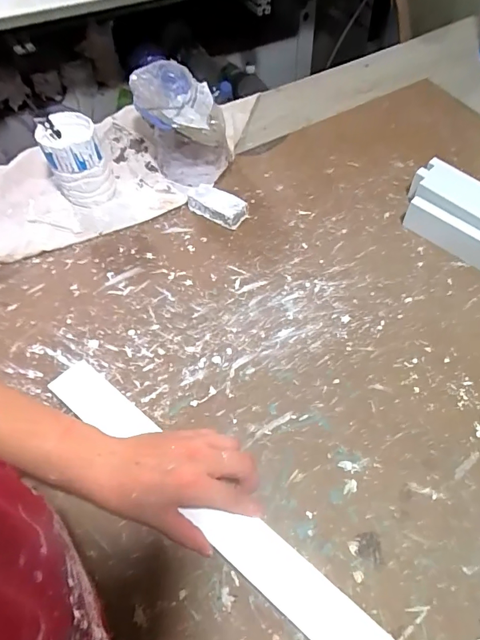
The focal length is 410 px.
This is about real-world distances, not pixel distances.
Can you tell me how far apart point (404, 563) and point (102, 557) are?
0.846 feet

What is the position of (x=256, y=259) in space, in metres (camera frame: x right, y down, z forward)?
(0.025, -0.073, 0.531)

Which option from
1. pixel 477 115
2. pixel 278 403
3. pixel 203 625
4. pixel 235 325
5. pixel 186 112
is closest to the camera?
pixel 203 625

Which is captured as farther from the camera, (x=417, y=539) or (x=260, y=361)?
(x=260, y=361)

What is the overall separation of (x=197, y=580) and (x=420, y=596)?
0.19 metres

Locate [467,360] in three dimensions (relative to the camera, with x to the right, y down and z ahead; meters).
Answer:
(0.258, 0.046, 0.428)

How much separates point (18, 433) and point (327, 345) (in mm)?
296

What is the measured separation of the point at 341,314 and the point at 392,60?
60.4 cm

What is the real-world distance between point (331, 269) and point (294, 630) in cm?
38.5

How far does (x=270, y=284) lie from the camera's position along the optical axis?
1.663 feet

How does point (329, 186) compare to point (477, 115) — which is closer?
point (329, 186)

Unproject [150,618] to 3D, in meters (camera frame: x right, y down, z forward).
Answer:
(-0.070, 0.238, 0.316)

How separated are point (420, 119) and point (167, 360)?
555 millimetres

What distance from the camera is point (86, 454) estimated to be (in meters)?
0.33

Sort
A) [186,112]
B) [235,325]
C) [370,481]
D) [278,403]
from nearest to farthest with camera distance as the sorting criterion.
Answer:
[370,481]
[278,403]
[235,325]
[186,112]

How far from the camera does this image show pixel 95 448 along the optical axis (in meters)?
0.33

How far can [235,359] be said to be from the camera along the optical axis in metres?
0.45

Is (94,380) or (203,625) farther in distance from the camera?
(94,380)

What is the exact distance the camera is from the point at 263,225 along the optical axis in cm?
56.6

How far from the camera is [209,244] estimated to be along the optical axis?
551mm

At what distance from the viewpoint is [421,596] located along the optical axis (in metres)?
0.30

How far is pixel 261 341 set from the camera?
0.46 m

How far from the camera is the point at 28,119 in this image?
1.47m
